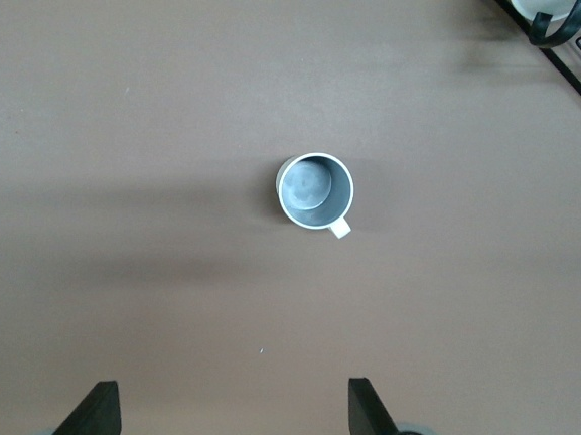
Question: teleop check: sideways distance from claw to the cup @ (315, 190) in millimetres? No need to be exact.
Answer: Right by 86 millimeters

Question: wrist cam: the cup @ (315, 190) above or below the jaws' center line, how far
(Unit: millimetres) No need to be exact.
Answer: Up by 87 millimeters

Question: How far to go forward till I'm level with the cup @ (315, 190) in millimetres? No need to be exact.
Answer: 364 millimeters

